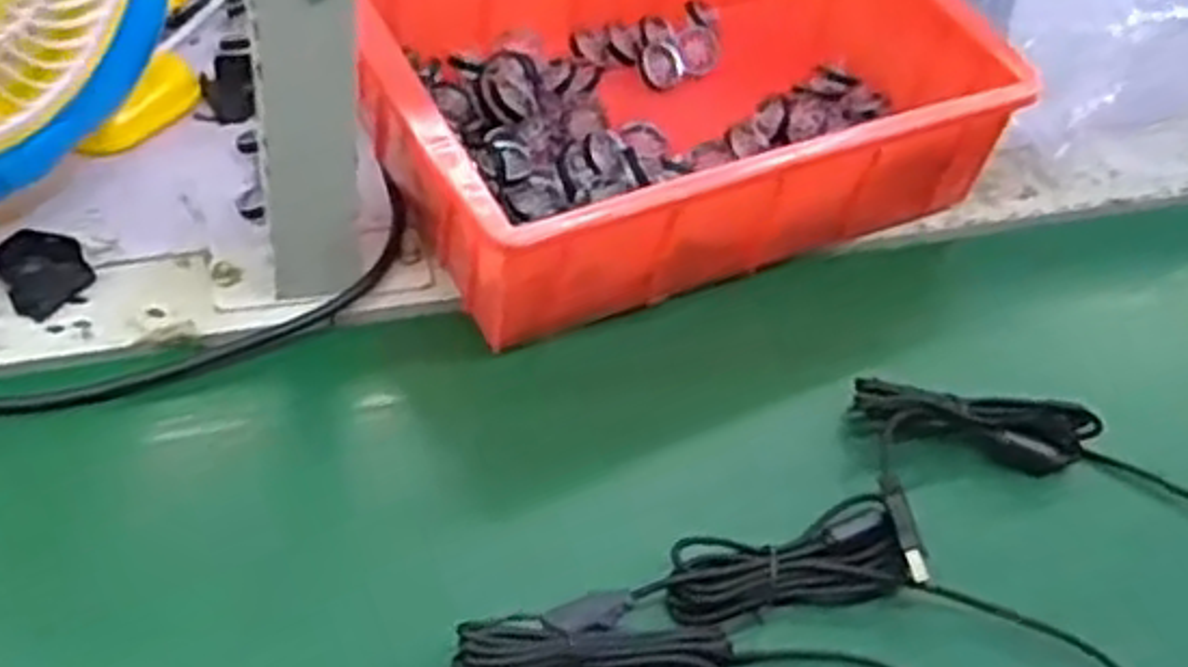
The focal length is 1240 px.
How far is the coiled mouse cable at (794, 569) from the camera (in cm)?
48.4
